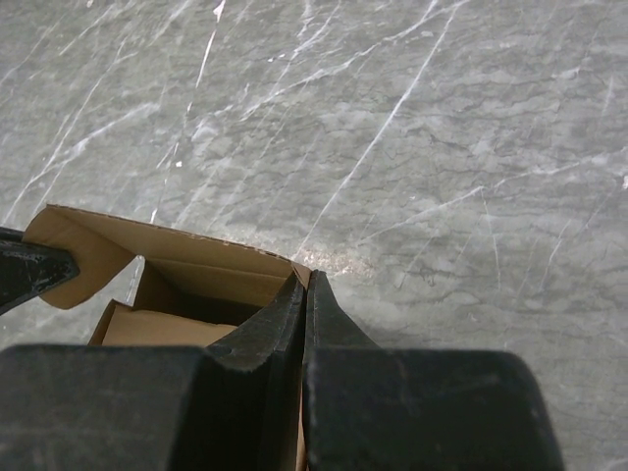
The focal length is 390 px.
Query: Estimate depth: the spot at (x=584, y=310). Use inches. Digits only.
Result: 8.8
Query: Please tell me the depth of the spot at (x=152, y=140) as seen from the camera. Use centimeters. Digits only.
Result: 35.1
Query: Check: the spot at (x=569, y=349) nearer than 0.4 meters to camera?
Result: Yes
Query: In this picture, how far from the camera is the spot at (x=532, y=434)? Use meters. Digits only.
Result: 0.029
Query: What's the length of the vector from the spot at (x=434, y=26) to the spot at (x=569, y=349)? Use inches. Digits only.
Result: 9.8
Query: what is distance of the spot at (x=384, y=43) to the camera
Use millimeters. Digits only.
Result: 309
